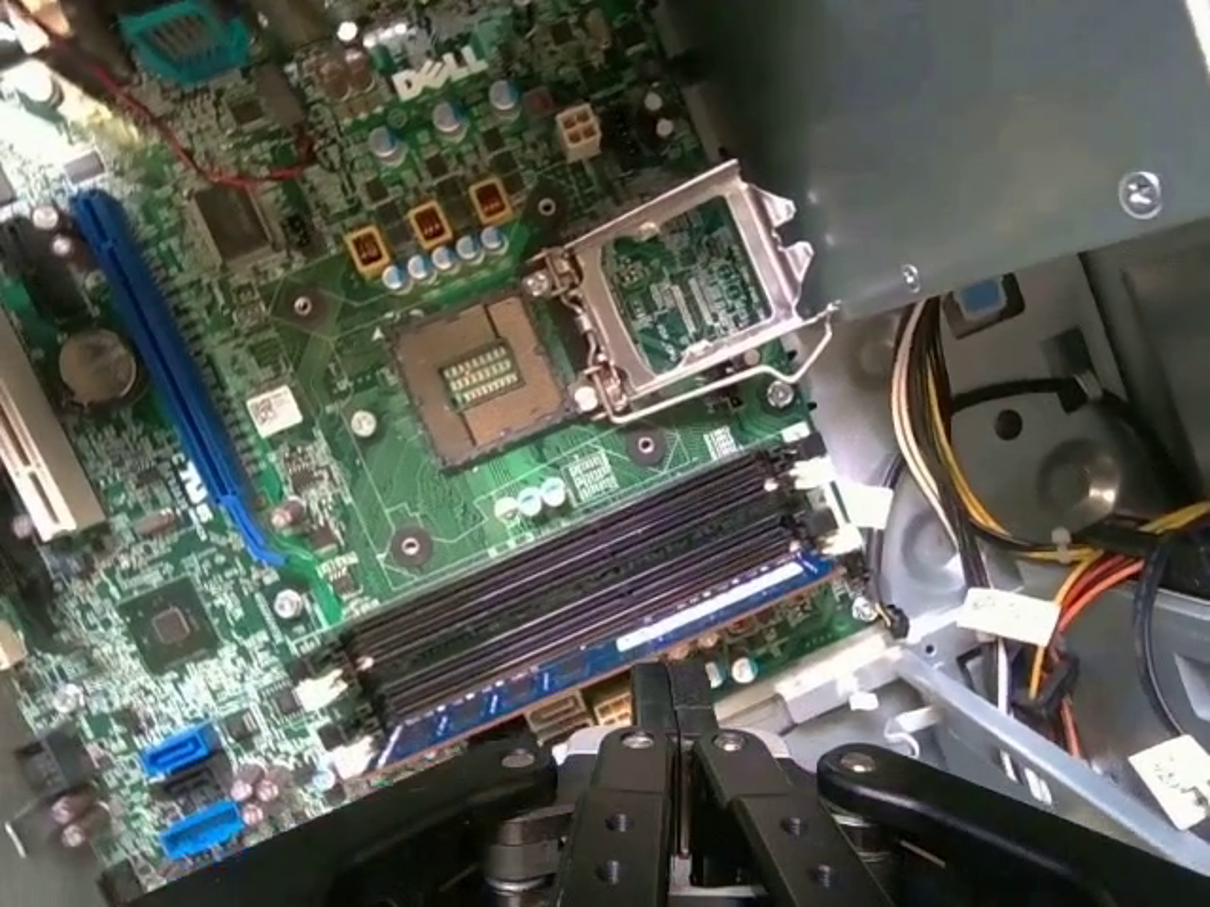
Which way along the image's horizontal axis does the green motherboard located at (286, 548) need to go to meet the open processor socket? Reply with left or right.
Right
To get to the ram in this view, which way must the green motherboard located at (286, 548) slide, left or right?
Right
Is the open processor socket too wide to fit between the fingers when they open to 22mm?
Yes
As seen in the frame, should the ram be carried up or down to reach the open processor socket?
Up
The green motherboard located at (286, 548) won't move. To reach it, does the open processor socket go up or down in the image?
Down
